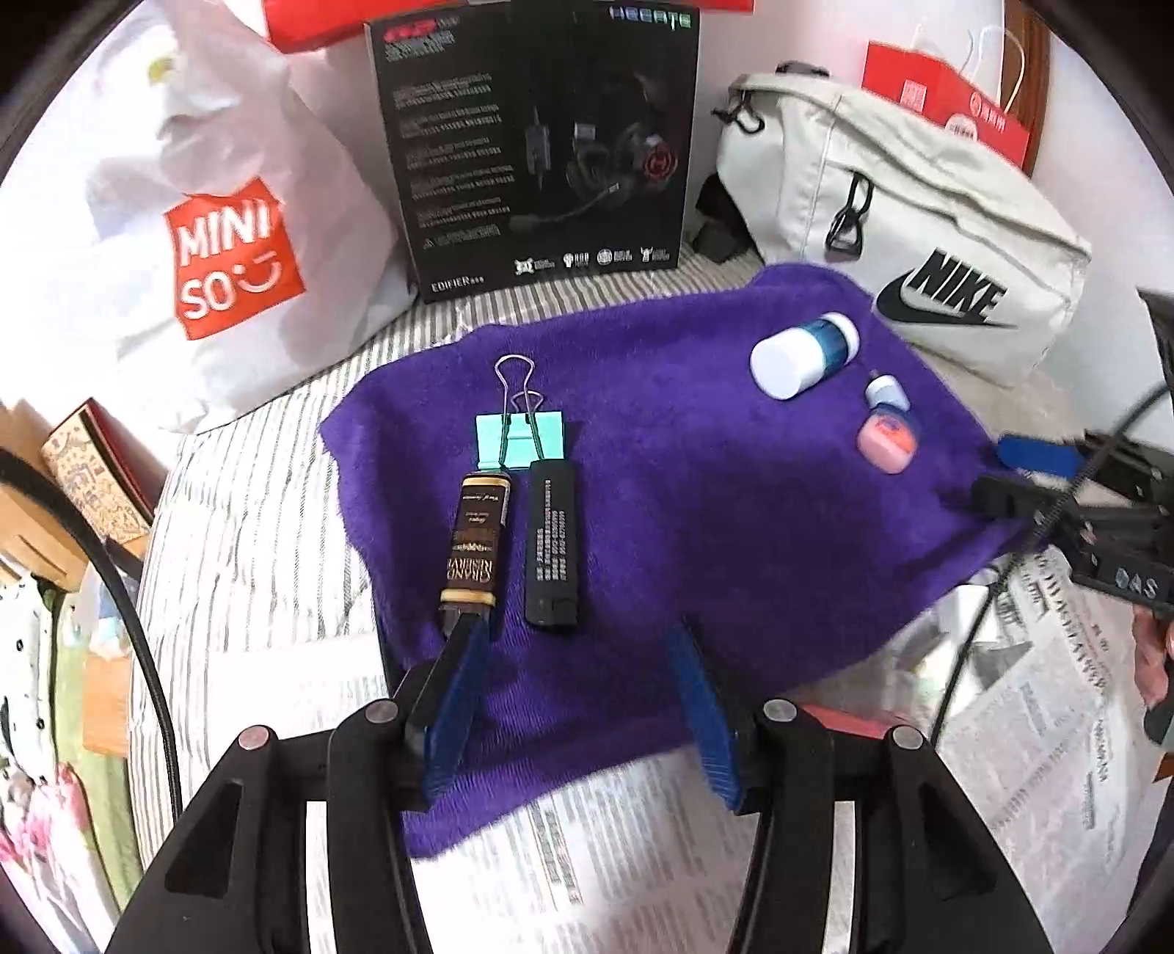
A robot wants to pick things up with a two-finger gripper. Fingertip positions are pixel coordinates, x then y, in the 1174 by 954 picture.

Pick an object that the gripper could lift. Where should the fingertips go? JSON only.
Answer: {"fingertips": [[850, 409], [923, 450]]}

